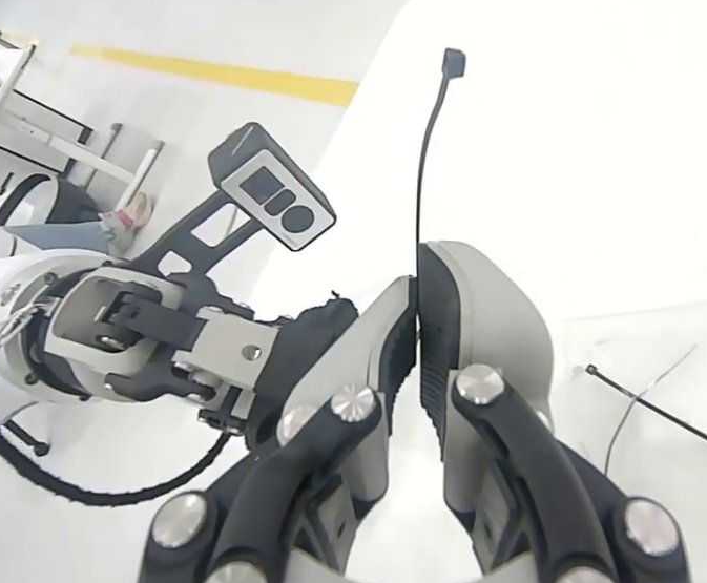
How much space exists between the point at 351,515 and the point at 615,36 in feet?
1.180

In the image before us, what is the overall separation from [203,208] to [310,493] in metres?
0.219

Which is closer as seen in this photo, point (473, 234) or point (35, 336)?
point (35, 336)

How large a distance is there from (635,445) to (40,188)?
3.024 m

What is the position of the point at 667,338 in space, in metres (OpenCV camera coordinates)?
(0.166, 0.025, 0.226)

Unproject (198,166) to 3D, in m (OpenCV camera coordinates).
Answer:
(-0.692, -0.583, 2.238)

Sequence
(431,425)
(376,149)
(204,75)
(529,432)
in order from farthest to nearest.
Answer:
(204,75) → (376,149) → (431,425) → (529,432)

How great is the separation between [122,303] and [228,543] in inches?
4.97

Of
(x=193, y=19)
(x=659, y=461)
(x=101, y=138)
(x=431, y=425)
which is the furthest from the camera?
(x=101, y=138)

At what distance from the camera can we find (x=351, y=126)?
465 mm

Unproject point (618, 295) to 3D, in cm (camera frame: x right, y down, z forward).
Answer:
(15.2, 0.2, 24.8)

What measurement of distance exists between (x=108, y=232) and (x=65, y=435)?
98.5 cm

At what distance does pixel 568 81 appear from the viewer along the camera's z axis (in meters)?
0.314

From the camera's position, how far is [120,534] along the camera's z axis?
5.773 feet

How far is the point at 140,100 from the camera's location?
3.013 metres

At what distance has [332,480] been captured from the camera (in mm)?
80

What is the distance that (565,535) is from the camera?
0.202 feet

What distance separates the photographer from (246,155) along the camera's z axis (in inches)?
9.28

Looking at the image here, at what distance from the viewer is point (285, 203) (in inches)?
9.96

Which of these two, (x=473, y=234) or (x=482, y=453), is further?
(x=473, y=234)

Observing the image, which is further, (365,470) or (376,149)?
(376,149)

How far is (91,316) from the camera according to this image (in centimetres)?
19.1

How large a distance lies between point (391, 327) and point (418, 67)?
397 mm
